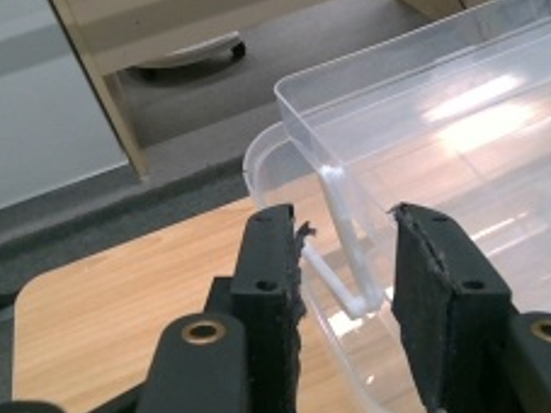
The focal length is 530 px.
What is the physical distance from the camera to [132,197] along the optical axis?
1.493 metres

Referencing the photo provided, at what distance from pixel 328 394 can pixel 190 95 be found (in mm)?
1592

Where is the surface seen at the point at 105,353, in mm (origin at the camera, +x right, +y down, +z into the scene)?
(-126, 109, 393)

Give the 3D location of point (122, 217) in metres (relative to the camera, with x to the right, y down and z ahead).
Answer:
(-0.412, 0.030, 1.440)

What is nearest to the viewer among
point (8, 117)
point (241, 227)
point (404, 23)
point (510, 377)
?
point (510, 377)

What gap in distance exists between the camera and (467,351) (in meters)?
0.077

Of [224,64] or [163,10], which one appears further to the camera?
[224,64]

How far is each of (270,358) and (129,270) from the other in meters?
0.391

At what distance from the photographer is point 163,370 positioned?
2.47 inches

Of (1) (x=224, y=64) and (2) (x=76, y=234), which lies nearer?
(2) (x=76, y=234)

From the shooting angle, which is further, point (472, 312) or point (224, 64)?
point (224, 64)

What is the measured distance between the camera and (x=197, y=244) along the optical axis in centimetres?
45.7

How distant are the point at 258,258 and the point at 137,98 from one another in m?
1.887

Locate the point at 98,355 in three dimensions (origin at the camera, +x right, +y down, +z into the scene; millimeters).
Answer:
(-131, 111, 392)

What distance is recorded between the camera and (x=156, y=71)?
197.6 cm

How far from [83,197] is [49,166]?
128 mm

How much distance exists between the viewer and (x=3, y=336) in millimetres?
1214

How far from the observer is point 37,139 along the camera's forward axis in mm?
1349

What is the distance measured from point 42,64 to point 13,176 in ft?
1.051

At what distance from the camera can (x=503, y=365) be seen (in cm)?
7.2

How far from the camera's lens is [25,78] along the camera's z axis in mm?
1252

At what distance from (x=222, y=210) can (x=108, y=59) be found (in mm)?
988

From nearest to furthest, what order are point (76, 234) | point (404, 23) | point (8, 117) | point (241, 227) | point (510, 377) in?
point (510, 377) → point (241, 227) → point (8, 117) → point (76, 234) → point (404, 23)
